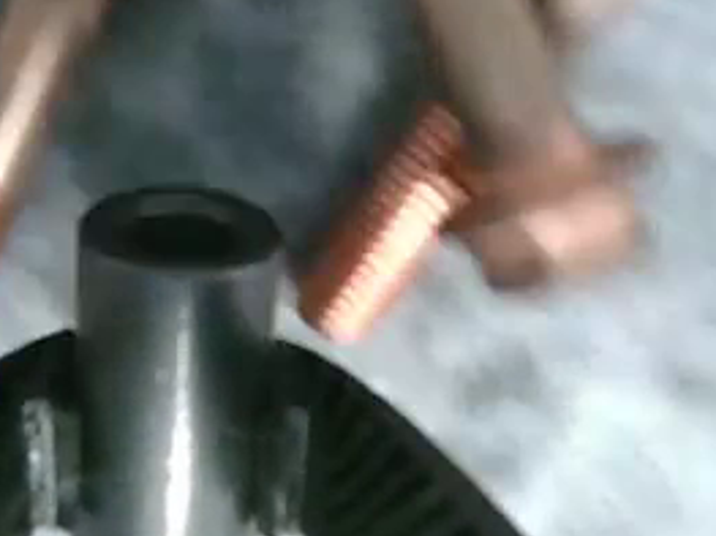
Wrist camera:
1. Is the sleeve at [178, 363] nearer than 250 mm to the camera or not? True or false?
true
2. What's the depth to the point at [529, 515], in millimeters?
approximately 144 mm
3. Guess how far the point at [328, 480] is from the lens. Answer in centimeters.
approximately 10.9 cm
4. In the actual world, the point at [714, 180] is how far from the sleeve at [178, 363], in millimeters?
approximately 58 mm
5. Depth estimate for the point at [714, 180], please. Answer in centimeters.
approximately 12.8 cm
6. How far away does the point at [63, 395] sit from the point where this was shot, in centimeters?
approximately 11.3 cm
